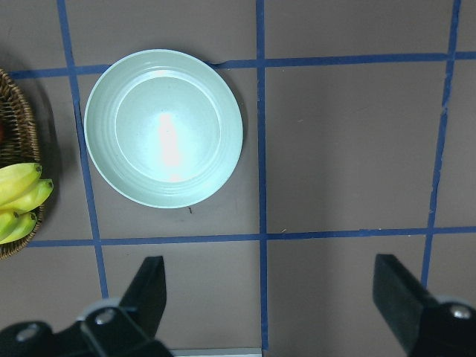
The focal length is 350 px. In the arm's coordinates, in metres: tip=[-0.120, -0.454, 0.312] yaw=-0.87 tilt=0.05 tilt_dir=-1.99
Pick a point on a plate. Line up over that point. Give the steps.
Plate: pixel (164, 126)
Spot straight below the gripper: (253, 148)
Offset right in the picture ≈ -0.113 m
Offset up in the picture ≈ 0.033 m
Picture right, in the arm's axes = (cos(yaw), sin(yaw)) = (cos(-0.87), sin(-0.87)) = (0.645, -0.764)
Picture up, in the arm's axes = (-sin(yaw), cos(yaw)) = (0.764, 0.645)
Move = offset right × picture right + offset up × picture up = -0.113 × (0.645, -0.764) + 0.033 × (0.764, 0.645) = (-0.048, 0.108) m
Target = tip + move = (-0.120, -0.454) + (-0.048, 0.108) = (-0.168, -0.346) m
Length of the move = √((-0.048)² + 0.108²) = 0.118 m
Lined up before moving (within 0.02 m)? 0.118 ≥ 0.02, so no
